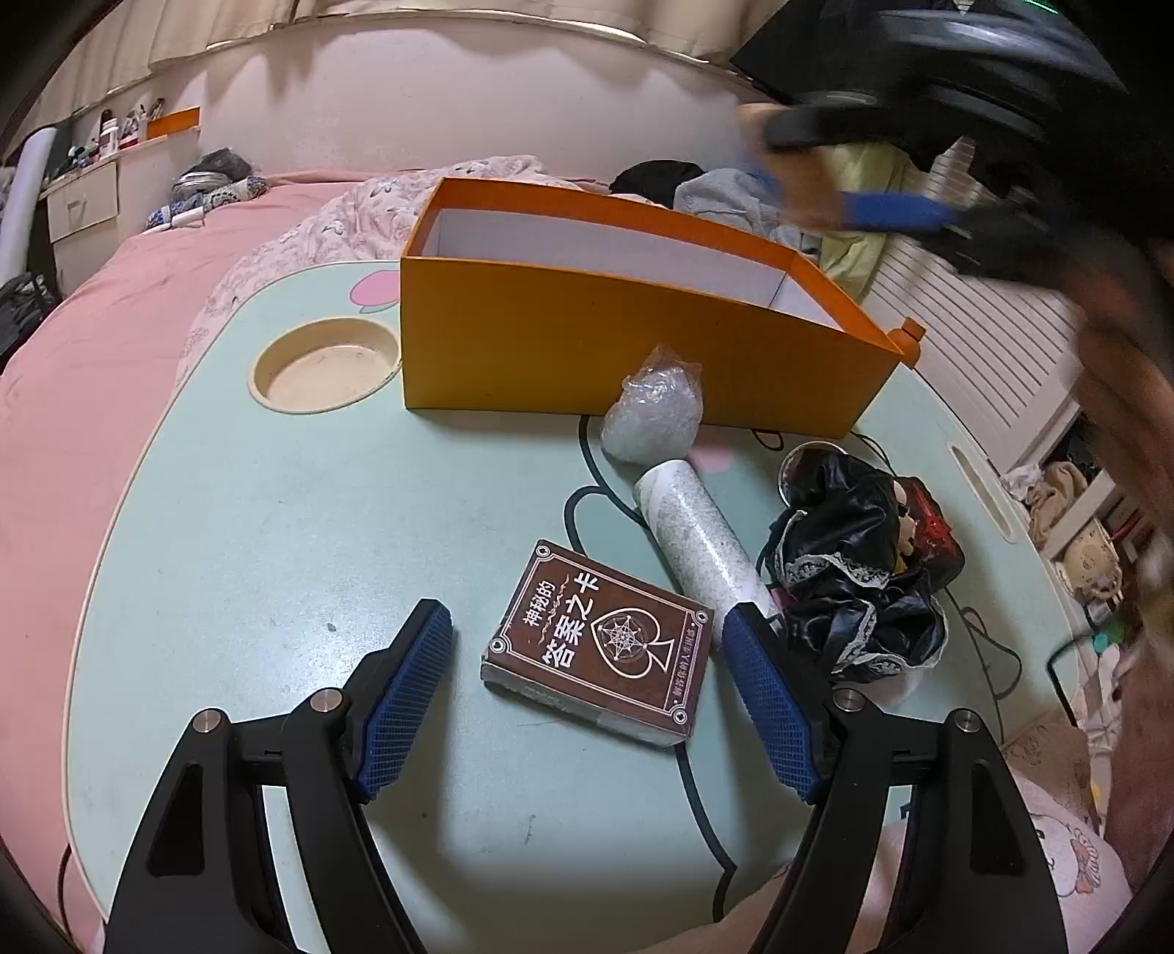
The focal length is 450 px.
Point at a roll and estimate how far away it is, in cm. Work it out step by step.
Pixel: (703, 551)
Edge pixels: (670, 568), (731, 530)
Span in the image = √((731 − 670)² + (568 − 530)²) = 72 px
Actual span ≈ 2.3 cm
Distance from the camera = focal length × actual span ÷ span in the image = 450 × 2.3 ÷ 72 = 14.4 cm
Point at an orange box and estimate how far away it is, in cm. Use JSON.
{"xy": [536, 293], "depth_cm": 14.7}
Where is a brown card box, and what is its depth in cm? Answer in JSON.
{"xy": [588, 641], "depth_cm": 10.9}
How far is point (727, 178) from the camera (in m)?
0.956
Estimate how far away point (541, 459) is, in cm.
17.4
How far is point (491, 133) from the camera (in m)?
0.960
